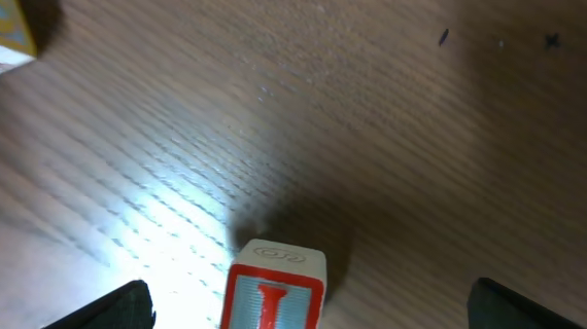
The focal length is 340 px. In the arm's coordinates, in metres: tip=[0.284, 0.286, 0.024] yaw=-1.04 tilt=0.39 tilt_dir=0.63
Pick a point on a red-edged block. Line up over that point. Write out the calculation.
Red-edged block: pixel (277, 277)
Going straight down, the gripper lands at: (304, 299)
Error right in the image ≈ -0.008 m
Error up in the image ≈ 0.007 m
Image right, in the arm's axes = (cos(yaw), sin(yaw)) = (cos(-1.04), sin(-1.04)) = (0.506, -0.862)
Image up, in the arm's axes = (-sin(yaw), cos(yaw)) = (0.862, 0.506)
Move = error right · image right + error up · image up = -0.008 · (0.506, -0.862) + 0.007 · (0.862, 0.506) = (0.002, 0.010) m
Target = tip + move = (0.284, 0.286) + (0.002, 0.010) = (0.286, 0.296) m
Distance to move = √(0.002² + 0.010²) = 0.010 m
Lined up before the move (within 0.02 m)? 0.010 < 0.02, so yes
